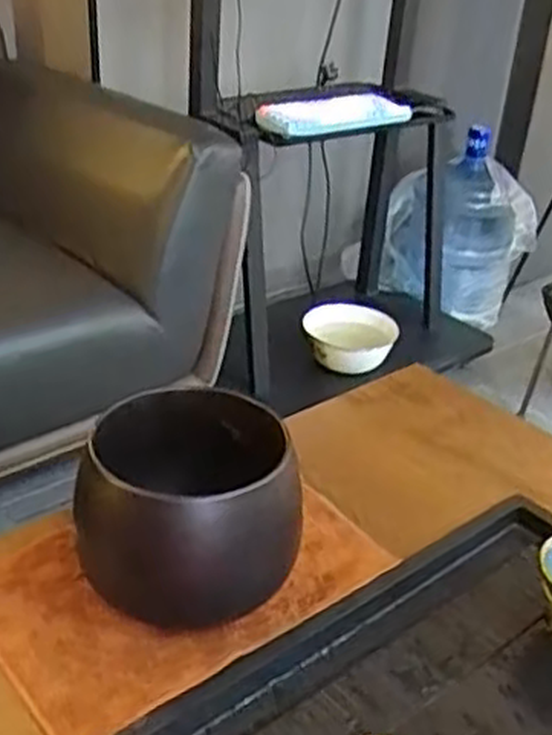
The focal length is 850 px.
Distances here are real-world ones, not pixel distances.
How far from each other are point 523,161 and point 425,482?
1.782 meters

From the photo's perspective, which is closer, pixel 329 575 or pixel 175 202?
pixel 329 575

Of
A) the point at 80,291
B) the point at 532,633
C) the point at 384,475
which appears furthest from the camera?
the point at 80,291

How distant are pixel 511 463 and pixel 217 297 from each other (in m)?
0.821

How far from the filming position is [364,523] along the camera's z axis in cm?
65.8

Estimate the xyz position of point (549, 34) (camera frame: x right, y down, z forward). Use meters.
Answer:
(0.696, -0.847, 2.192)

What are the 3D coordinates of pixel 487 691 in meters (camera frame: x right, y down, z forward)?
(0.133, 0.205, 0.537)

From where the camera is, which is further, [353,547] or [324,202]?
[324,202]

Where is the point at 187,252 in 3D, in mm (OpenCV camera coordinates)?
(-155, -200, 1486)

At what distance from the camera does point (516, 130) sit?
234.8cm

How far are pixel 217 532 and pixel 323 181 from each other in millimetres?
1811

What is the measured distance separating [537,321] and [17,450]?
1471mm

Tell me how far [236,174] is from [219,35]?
1.478ft

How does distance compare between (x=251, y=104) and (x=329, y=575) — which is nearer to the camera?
(x=329, y=575)

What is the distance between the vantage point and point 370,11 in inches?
88.79

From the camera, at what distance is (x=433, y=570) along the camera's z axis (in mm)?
639

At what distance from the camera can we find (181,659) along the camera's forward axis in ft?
1.744

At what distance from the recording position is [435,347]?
1969 mm

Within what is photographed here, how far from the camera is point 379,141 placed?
6.635ft

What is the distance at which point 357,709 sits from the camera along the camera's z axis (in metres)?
0.522

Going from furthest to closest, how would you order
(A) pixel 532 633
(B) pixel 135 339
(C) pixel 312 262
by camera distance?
(C) pixel 312 262 → (B) pixel 135 339 → (A) pixel 532 633

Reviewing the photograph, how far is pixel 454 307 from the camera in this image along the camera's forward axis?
214.4 centimetres

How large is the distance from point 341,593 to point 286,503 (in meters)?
0.101
